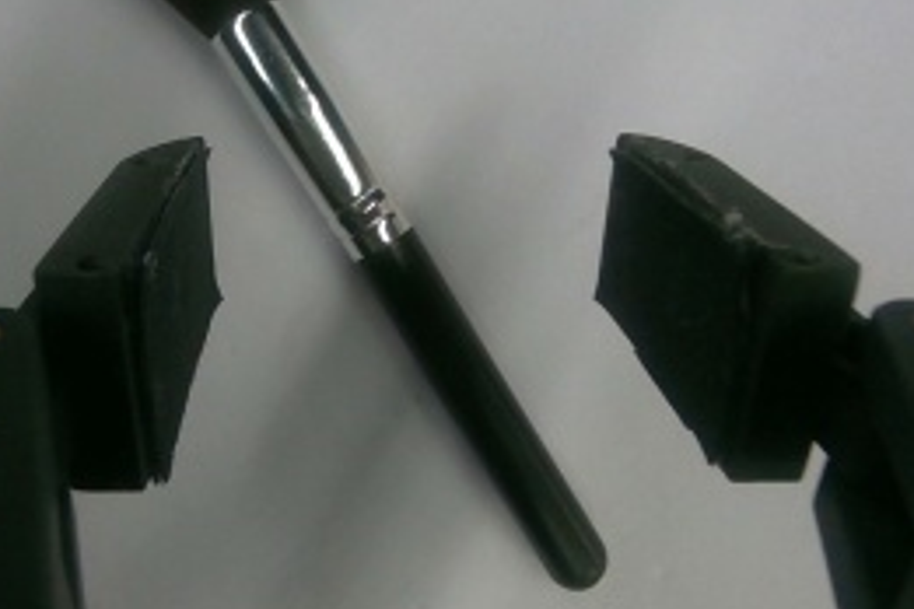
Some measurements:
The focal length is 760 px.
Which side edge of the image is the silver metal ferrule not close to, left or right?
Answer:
right
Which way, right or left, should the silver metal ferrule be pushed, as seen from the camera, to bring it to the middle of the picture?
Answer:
right
